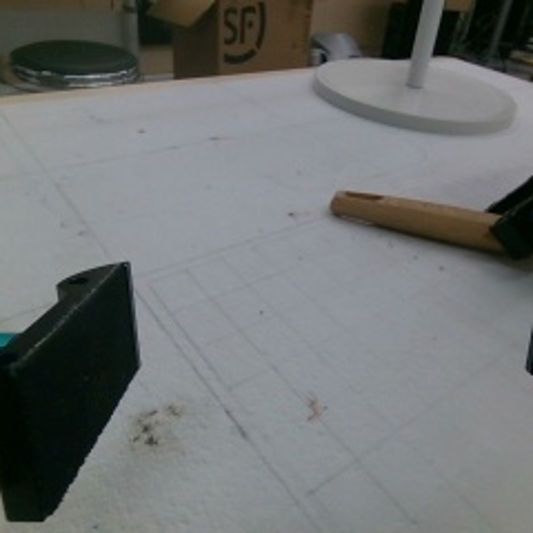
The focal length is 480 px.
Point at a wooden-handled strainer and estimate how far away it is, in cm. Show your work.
Position in the image: (420, 218)
Endpoints: (331, 198), (491, 233)
Apparent span = √((491 − 331)² + (233 − 198)²) = 164 px
True span ≈ 9.5 cm
Distance from the camera = focal length × true span ÷ apparent span = 480 × 9.5 ÷ 164 = 27.8 cm
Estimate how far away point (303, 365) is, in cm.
19.2
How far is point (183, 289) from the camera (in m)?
0.22
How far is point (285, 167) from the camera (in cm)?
35.5
